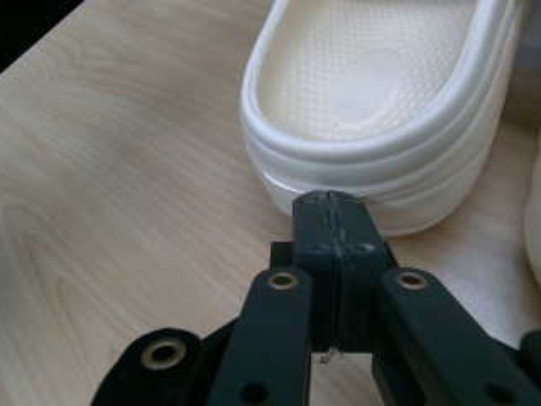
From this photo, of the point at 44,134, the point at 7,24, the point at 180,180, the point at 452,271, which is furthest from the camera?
the point at 7,24

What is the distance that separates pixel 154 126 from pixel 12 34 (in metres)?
0.255

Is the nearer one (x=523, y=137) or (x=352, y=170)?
(x=352, y=170)

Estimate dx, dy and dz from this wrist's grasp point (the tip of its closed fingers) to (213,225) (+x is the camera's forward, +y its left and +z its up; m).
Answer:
(0.071, 0.044, -0.005)

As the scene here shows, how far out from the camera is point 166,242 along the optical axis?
188 millimetres

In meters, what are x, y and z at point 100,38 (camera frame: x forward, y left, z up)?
(0.328, 0.147, 0.143)

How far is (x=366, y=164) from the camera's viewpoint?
0.317ft

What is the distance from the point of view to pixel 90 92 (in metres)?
0.288

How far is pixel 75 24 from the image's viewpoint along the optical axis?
0.361 metres

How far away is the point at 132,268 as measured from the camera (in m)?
0.188

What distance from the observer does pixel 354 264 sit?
0.076 metres

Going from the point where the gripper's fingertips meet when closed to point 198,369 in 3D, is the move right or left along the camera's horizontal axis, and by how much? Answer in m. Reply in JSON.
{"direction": "left", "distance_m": 0.027}

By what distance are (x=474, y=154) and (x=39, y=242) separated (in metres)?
0.231

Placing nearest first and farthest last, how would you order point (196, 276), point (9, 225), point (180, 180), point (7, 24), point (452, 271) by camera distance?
point (452, 271) → point (196, 276) → point (180, 180) → point (9, 225) → point (7, 24)

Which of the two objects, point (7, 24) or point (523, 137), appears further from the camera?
point (7, 24)

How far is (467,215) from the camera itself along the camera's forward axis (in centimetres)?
13.9

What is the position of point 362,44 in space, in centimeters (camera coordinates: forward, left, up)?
(15.5, -4.0, 6.8)

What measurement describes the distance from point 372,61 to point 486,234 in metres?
0.081

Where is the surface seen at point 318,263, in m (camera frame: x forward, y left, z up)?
(0.079, -0.010, -0.013)

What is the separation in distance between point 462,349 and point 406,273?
2.2 centimetres

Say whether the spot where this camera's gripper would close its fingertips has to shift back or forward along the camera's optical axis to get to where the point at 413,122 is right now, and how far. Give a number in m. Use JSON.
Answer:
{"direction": "back", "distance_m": 0.021}

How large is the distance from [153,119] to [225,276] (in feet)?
0.422

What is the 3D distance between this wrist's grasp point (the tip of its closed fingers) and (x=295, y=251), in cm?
3.3

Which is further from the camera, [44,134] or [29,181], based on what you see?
[44,134]

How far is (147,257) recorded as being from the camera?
18.8 centimetres

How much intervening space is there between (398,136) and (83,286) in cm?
17.5

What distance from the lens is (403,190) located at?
0.344 feet
